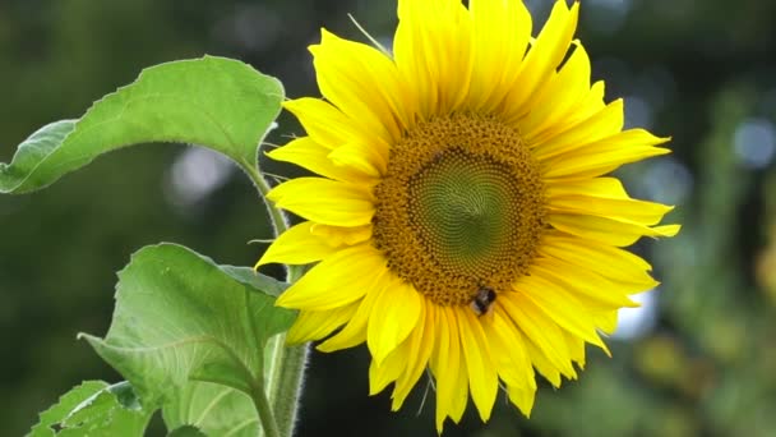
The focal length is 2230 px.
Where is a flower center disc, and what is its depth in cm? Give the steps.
Pixel: (460, 208)
Edge pixels: (444, 303), (475, 116)
Size in the image = √((475 − 444)² + (303 − 116)²) = 190 px
Physical size ≈ 10.8 cm
Distance from the camera = focal length × physical size / size in the image = 2230 × 10.8 / 190 = 126.8 cm
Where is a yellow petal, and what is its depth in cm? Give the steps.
Pixel: (608, 229)
Edge pixels: (548, 220), (675, 234)
Size in the image = √((675 − 548)² + (234 − 220)²) = 128 px
Physical size ≈ 7.2 cm
Distance from the camera = focal length × physical size / size in the image = 2230 × 7.2 / 128 = 125.4 cm
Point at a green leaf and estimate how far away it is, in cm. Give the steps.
Pixel: (189, 323)
Edge pixels: (84, 336), (291, 321)
Size in the image = √((291 − 84)² + (336 − 321)²) = 208 px
Physical size ≈ 10.6 cm
Distance from the camera = focal length × physical size / size in the image = 2230 × 10.6 / 208 = 113.6 cm
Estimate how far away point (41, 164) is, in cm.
117.4
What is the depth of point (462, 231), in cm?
128.9
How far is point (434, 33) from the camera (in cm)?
121.1
